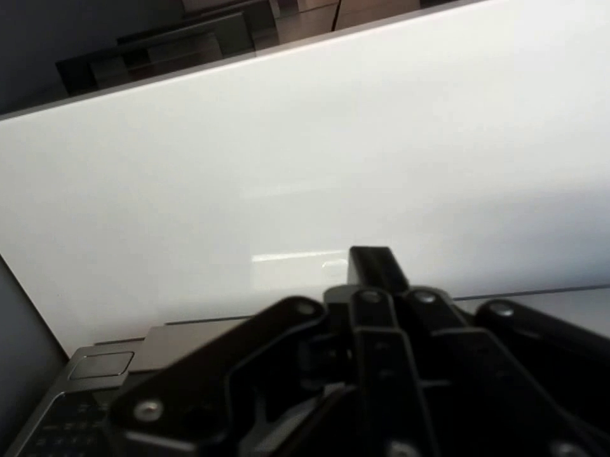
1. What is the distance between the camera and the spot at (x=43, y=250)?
49.7cm.
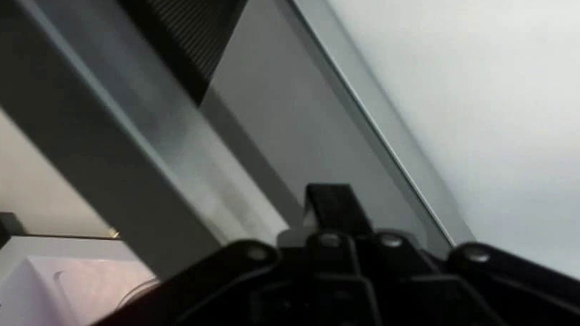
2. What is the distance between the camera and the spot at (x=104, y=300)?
57.5cm.
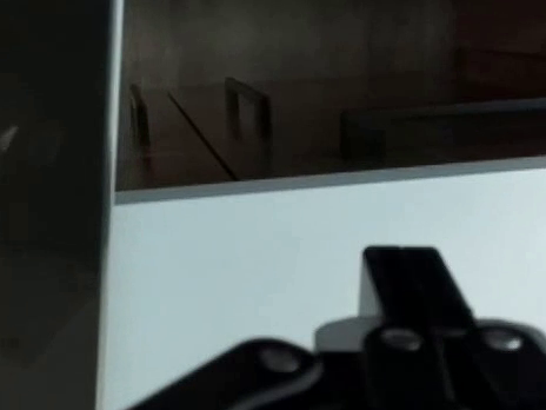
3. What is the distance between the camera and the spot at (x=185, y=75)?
136.1cm.
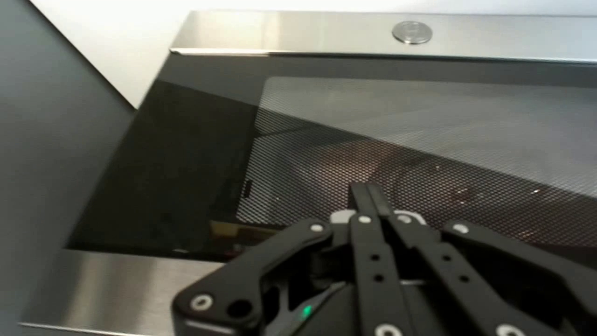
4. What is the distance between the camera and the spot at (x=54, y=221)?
38.7cm.
